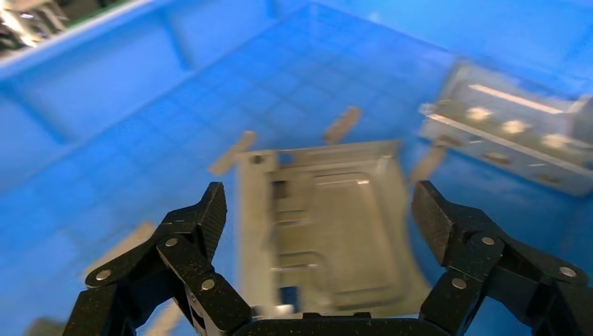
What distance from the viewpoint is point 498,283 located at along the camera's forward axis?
0.102 meters

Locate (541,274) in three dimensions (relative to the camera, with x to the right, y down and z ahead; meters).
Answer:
(0.075, 0.031, 0.093)

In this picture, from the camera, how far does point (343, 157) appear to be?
9.49 inches

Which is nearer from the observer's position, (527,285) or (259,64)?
(527,285)

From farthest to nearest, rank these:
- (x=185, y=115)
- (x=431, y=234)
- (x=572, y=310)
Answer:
(x=185, y=115), (x=431, y=234), (x=572, y=310)

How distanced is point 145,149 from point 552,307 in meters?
0.283

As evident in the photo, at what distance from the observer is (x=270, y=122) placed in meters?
0.283

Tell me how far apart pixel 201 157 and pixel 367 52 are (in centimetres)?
21.4

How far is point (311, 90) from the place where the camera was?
0.306m

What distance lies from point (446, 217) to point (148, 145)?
0.812 ft

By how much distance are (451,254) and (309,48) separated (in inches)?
11.37

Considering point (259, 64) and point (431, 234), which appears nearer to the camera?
point (431, 234)

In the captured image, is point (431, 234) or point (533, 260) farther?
point (431, 234)

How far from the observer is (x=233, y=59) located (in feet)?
1.124

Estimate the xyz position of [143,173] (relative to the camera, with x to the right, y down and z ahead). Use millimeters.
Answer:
(-129, 1, 254)

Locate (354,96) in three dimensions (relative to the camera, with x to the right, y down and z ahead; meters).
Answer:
(0.056, -0.073, 0.298)

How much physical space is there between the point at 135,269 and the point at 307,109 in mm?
222

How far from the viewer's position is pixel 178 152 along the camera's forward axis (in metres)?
0.267

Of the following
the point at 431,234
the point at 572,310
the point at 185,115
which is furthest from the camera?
the point at 185,115

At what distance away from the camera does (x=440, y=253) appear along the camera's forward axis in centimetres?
13.1

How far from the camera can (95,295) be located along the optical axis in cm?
8.5

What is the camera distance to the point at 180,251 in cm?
10.2

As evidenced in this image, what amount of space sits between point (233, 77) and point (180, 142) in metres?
0.097
